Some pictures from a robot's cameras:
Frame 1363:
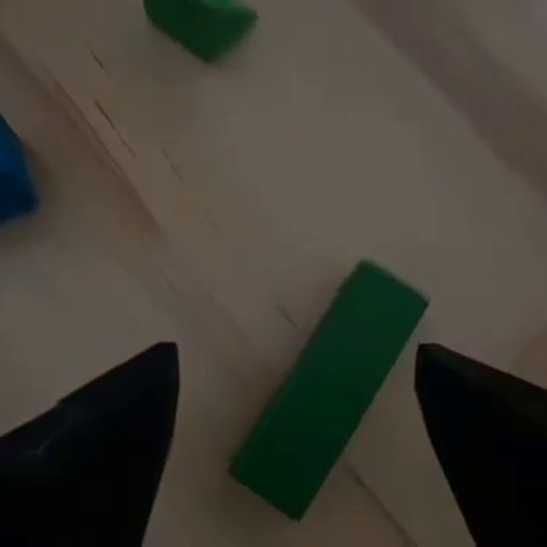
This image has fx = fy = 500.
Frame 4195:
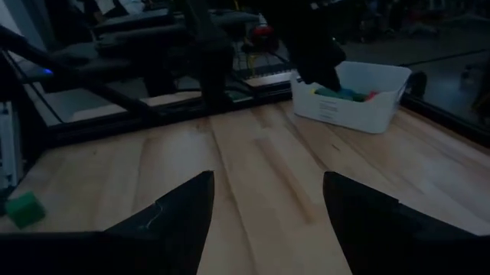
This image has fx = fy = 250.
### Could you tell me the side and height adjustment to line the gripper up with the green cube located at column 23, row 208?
Left: 30.2 centimetres, down: 14.3 centimetres.

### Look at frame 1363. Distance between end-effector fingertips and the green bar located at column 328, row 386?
3.9 centimetres.

